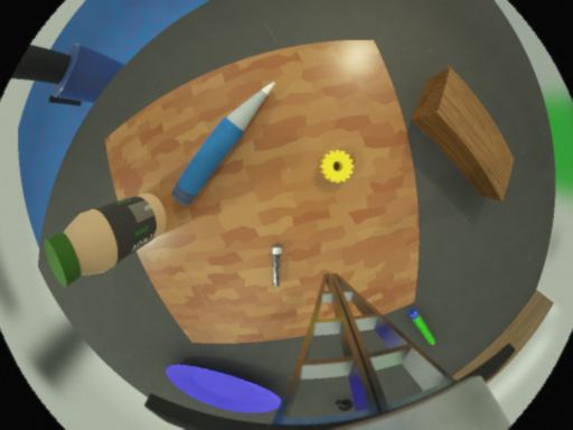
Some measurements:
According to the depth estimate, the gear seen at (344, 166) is 124 millimeters from the camera.
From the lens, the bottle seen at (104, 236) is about 78 millimeters away.
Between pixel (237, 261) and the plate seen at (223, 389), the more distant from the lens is the plate seen at (223, 389).
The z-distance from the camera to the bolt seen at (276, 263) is 147 millimeters.
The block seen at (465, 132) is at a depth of 90 millimeters.
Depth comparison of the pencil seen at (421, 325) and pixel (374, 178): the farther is the pencil seen at (421, 325).
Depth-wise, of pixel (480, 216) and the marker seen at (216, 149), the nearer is the marker seen at (216, 149).
